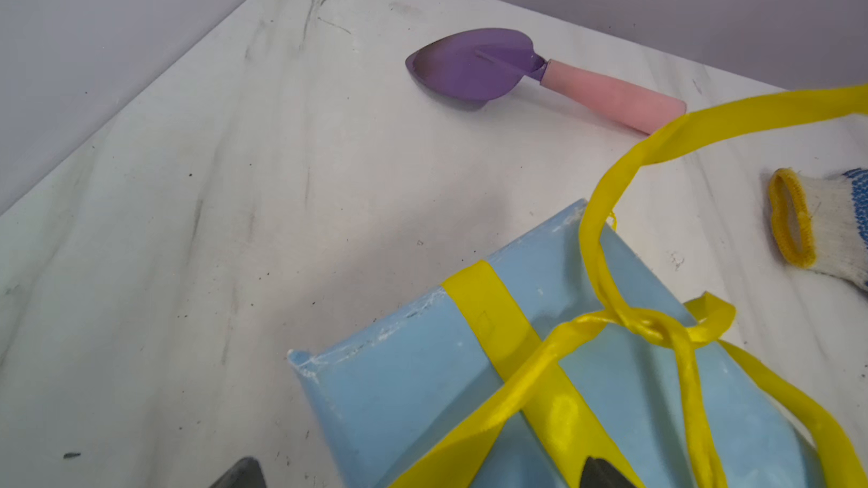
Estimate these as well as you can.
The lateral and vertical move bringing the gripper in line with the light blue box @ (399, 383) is 1 centimeter left and 1 centimeter up.
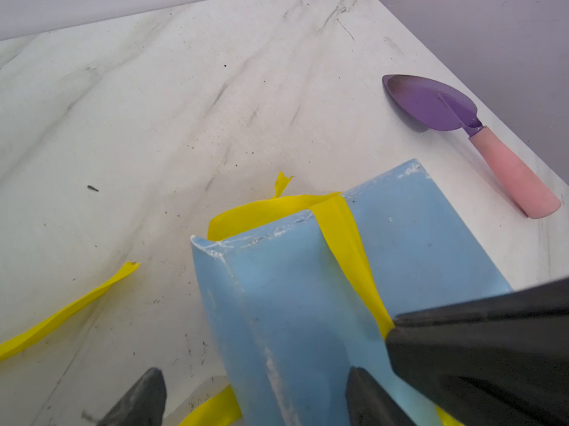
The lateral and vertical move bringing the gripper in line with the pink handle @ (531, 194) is 27 centimeters right and 0 centimeters up.
